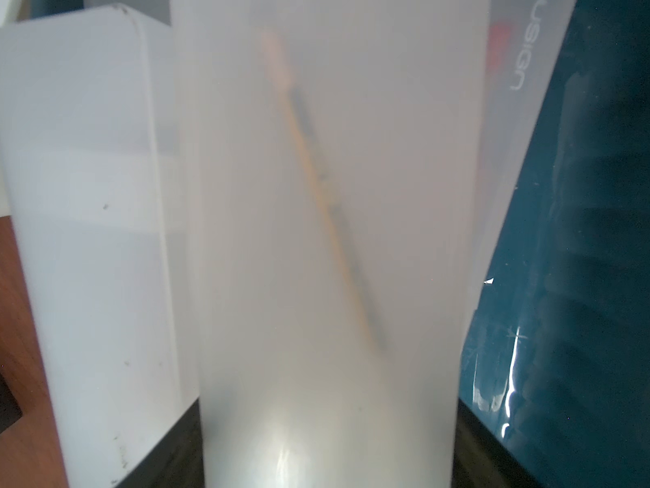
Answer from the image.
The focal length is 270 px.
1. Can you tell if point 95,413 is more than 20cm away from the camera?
no
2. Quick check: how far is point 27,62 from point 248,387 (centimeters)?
11.3cm
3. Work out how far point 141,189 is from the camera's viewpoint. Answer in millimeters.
86mm
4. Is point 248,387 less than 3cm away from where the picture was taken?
no
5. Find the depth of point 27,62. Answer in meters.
0.084m
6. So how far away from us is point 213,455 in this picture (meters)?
0.063m
